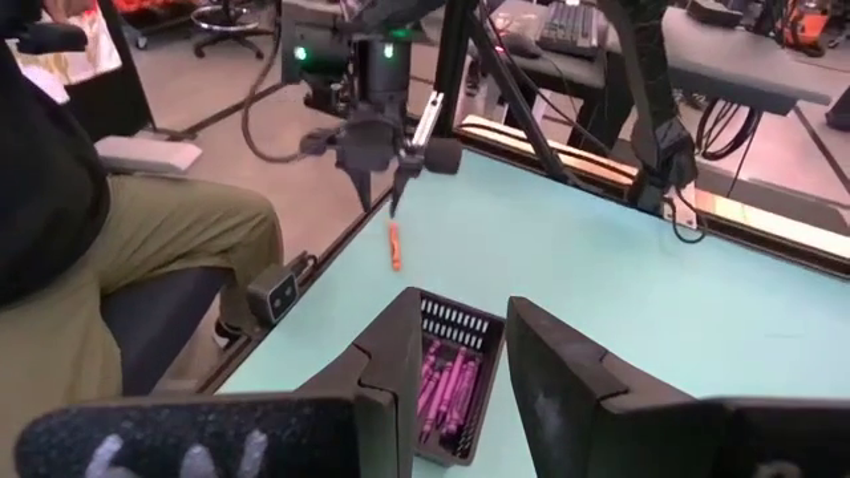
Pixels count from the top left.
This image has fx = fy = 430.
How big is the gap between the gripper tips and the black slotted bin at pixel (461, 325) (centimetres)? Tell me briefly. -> About 35.9 centimeters.
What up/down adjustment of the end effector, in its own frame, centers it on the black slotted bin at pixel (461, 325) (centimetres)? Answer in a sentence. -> It's 18.8 centimeters down.
